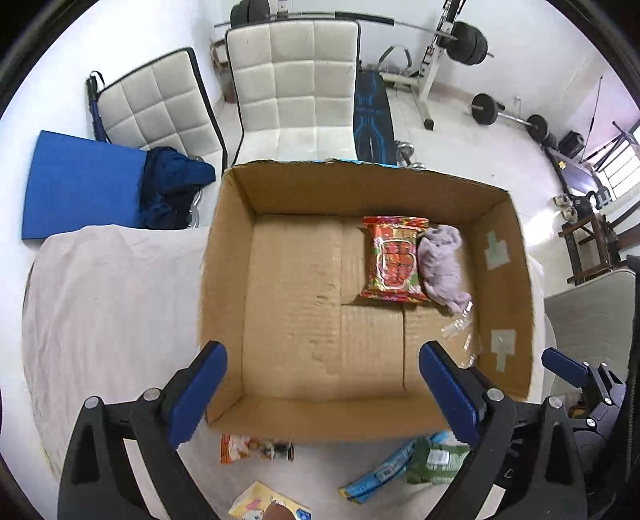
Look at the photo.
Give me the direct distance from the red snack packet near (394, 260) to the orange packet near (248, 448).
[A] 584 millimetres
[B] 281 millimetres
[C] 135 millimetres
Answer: B
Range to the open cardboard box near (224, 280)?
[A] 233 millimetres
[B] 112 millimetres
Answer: A
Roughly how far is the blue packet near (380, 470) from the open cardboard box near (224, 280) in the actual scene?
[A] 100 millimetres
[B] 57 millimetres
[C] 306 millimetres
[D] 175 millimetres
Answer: C
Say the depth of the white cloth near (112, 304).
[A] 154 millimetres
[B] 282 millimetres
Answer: B
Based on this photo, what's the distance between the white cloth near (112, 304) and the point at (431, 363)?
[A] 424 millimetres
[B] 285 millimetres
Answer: A
